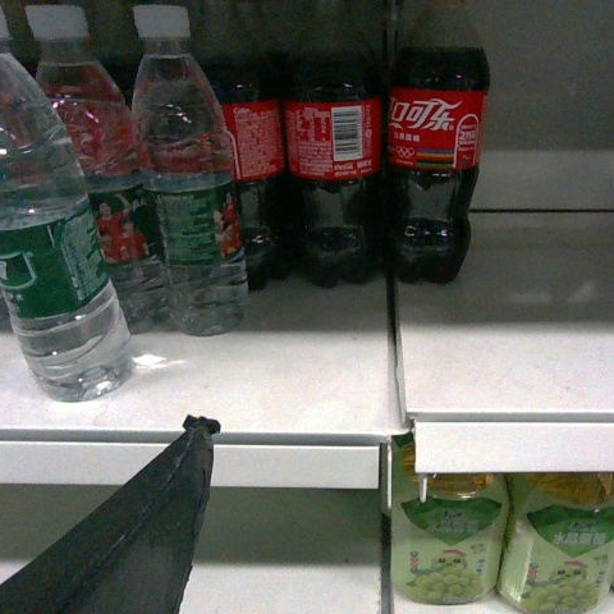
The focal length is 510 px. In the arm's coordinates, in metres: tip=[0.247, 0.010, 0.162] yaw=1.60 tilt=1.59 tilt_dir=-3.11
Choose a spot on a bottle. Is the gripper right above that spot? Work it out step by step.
Bottle: at (18, 173)
Going straight down, the gripper lands: below the image
Offset right in the image: about -0.194 m
Offset up in the image: about 0.183 m
Image right, in the arm's axes = (cos(yaw), sin(yaw)) = (cos(1.60), sin(1.60)) = (-0.029, 1.000)
Image up, in the arm's axes = (-sin(yaw), cos(yaw)) = (-1.000, -0.029)
Move = offset right * image right + offset up * image up = -0.194 * (-0.029, 1.000) + 0.183 * (-1.000, -0.029) = (-0.177, -0.199) m
Goal = tip + move = (0.247, 0.010) + (-0.177, -0.199) = (0.070, -0.189) m
Length of the move = sqrt((-0.177)^2 + (-0.199)^2) = 0.266 m
Lined up (within 0.02 m)? 0.266 >= 0.02, so no
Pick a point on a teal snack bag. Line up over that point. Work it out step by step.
Teal snack bag: at (447, 537)
Going straight down, the gripper lands: below the image
Offset right in the image: about 0.051 m
Offset up in the image: about 0.201 m
Image right, in the arm's axes = (cos(yaw), sin(yaw)) = (cos(1.60), sin(1.60)) = (-0.029, 1.000)
Image up, in the arm's axes = (-sin(yaw), cos(yaw)) = (-1.000, -0.029)
Move = offset right * image right + offset up * image up = 0.051 * (-0.029, 1.000) + 0.201 * (-1.000, -0.029) = (-0.202, 0.045) m
Goal = tip + move = (0.247, 0.010) + (-0.202, 0.045) = (0.045, 0.055) m
Length of the move = sqrt((-0.202)^2 + 0.045^2) = 0.207 m
Lined up already (within 0.02 m)? 0.207 >= 0.02, so no
